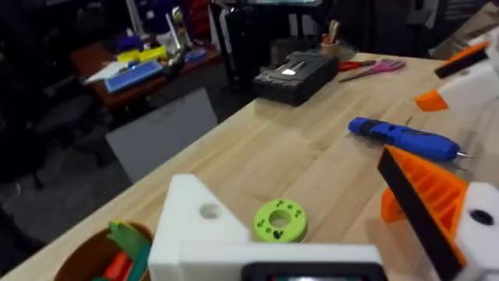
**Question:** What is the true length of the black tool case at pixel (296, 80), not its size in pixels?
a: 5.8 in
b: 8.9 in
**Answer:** b

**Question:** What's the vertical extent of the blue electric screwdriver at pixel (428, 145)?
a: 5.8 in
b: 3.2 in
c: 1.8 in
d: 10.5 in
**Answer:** c

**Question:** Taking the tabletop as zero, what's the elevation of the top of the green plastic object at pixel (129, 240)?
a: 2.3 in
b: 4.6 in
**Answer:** b

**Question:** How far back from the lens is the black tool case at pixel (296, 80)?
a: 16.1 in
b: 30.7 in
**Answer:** b

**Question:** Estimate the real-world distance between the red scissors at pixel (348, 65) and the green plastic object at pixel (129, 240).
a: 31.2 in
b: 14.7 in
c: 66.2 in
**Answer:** a

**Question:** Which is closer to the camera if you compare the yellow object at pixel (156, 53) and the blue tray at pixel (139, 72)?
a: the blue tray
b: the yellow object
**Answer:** a

